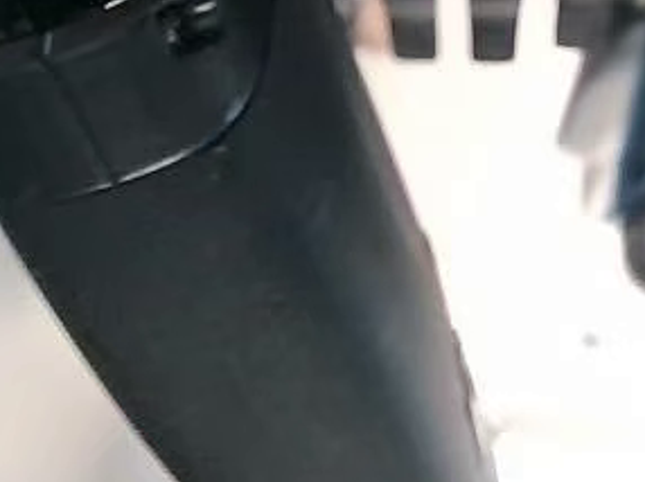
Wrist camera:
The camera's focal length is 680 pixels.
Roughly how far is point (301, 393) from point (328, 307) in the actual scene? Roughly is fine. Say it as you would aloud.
twelve millimetres
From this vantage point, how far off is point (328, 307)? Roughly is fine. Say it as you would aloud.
seventy-five millimetres
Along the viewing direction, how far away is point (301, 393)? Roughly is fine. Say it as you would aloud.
eighty-one millimetres
